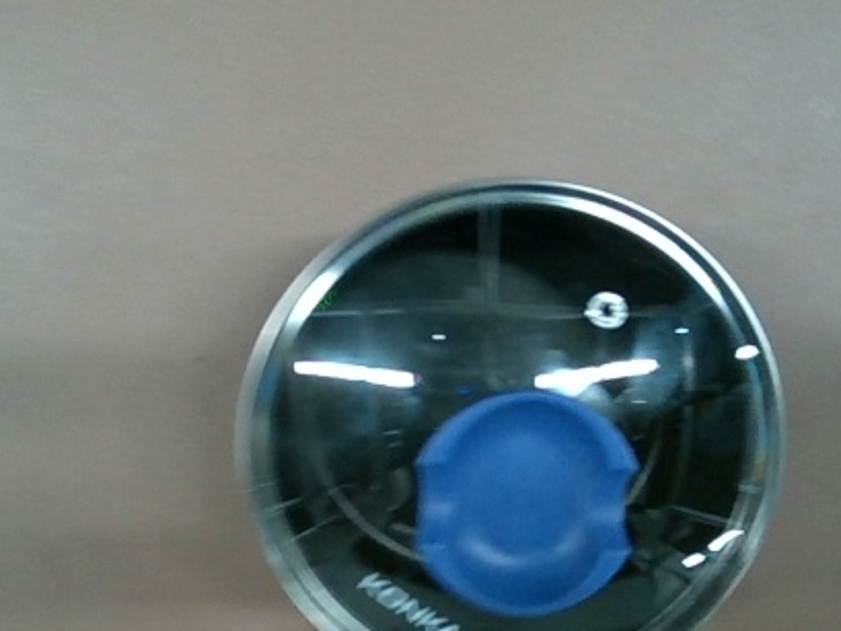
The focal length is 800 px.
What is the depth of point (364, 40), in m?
0.309
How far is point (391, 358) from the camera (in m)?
0.250
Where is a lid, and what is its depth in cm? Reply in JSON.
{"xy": [508, 444], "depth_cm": 21.1}
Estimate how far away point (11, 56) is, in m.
0.313
